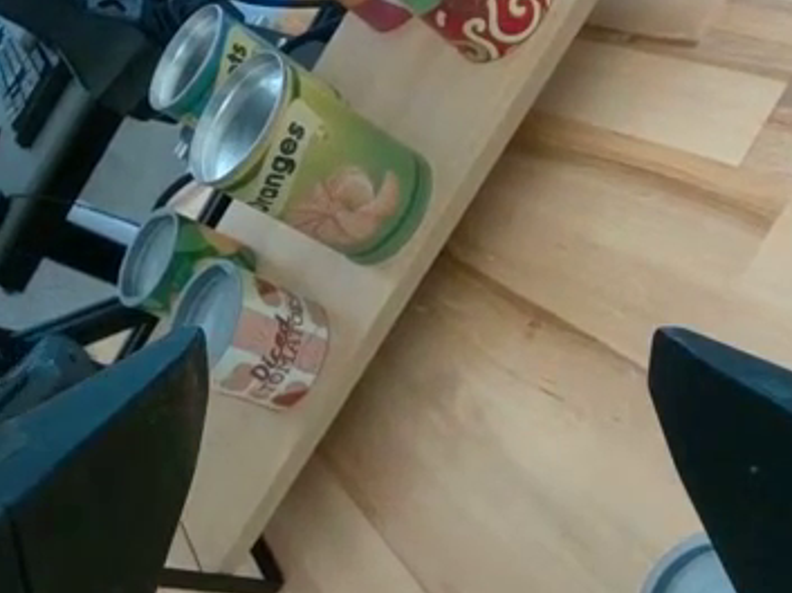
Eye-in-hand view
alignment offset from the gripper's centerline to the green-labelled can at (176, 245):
Left: 12.3 cm and down: 9.9 cm
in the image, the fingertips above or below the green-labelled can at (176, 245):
Below
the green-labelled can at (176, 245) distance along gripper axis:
29.1 cm
